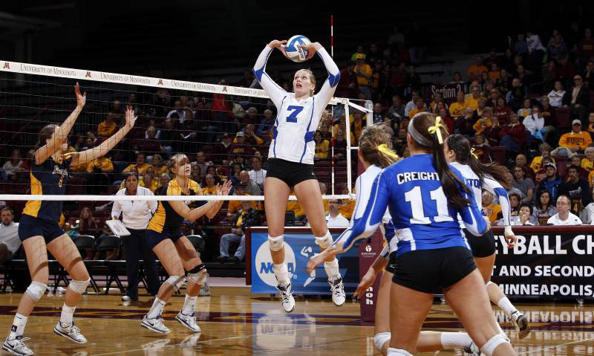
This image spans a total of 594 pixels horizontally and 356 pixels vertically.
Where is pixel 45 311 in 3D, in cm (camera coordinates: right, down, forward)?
(-371, 197, 1213)

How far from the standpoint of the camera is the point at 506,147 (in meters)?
17.0

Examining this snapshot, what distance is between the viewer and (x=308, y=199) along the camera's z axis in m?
7.75

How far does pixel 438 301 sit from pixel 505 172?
5.78 metres

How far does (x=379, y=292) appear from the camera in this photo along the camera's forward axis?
234 inches

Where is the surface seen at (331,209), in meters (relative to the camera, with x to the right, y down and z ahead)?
(0.59, 0.54, 14.12)

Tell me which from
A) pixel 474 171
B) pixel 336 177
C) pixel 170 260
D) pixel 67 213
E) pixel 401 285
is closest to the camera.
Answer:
pixel 401 285

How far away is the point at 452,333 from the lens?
583 centimetres

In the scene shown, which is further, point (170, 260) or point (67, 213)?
point (67, 213)

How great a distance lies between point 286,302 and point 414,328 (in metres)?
3.55

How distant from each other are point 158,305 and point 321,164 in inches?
325

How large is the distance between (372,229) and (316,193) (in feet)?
10.1

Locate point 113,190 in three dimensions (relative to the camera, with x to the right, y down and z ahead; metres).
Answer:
(-4.18, 0.29, 18.67)

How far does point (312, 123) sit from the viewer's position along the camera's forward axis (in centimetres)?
773

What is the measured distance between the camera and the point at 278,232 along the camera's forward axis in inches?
307

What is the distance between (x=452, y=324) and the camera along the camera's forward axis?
385 inches

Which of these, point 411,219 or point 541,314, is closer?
point 411,219

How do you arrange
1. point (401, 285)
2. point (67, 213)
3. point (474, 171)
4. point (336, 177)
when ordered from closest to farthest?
point (401, 285) → point (474, 171) → point (336, 177) → point (67, 213)

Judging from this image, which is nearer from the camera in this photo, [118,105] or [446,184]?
[446,184]

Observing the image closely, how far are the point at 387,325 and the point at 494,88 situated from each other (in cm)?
1331

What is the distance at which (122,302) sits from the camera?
1329 centimetres

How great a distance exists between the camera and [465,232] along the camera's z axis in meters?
7.04

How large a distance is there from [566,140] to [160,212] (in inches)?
394
